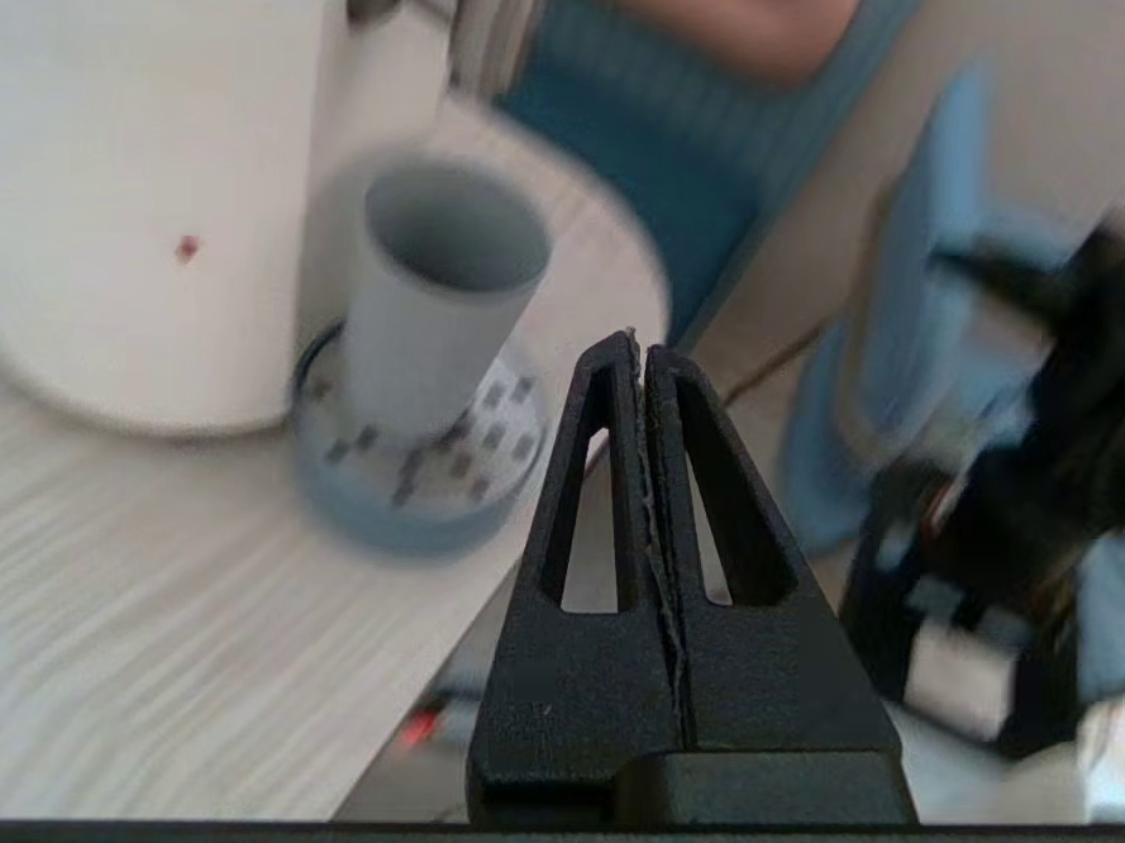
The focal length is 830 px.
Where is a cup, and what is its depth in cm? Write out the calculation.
Position in the image: (451, 262)
Opposite edges: (351, 413), (490, 172)
Span in the image = √((490 - 351)² + (413 - 172)²) = 278 px
Real span ≈ 11.8 cm
Distance from the camera = focal length · real span / span in the image = 830 · 11.8 / 278 = 35.2 cm
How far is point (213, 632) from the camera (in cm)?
35.1
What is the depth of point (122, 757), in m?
0.313
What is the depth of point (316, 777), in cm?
32.9
